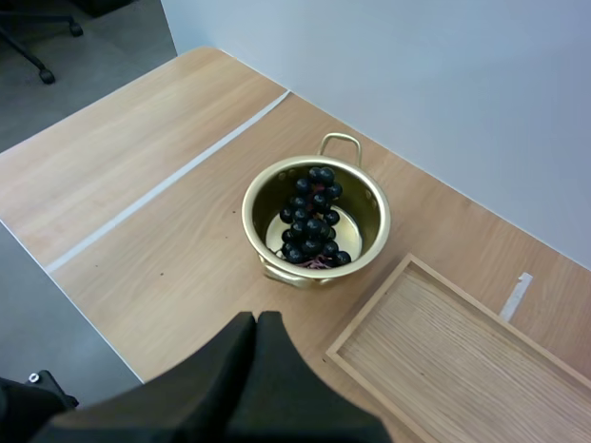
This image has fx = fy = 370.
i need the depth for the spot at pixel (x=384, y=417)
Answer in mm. 366 mm
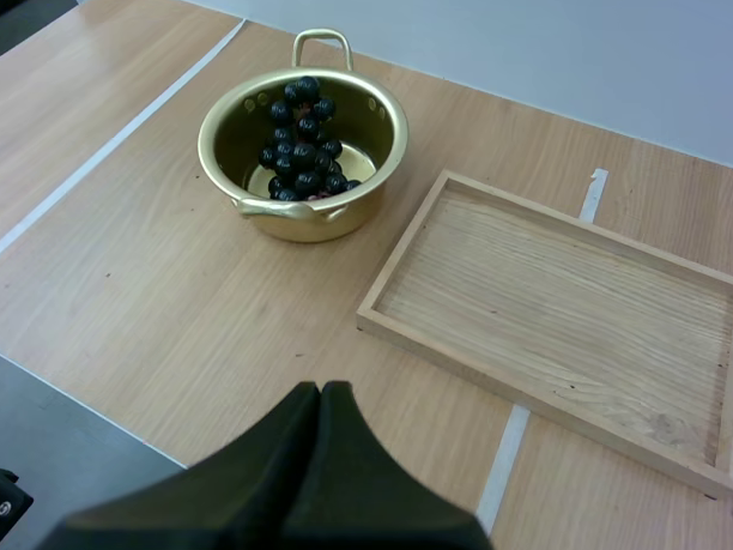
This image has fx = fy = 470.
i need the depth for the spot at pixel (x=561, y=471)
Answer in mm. 300 mm
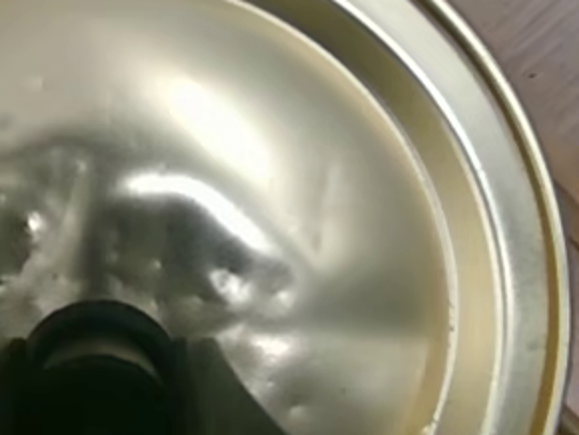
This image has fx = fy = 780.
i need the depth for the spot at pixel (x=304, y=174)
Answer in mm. 138 mm
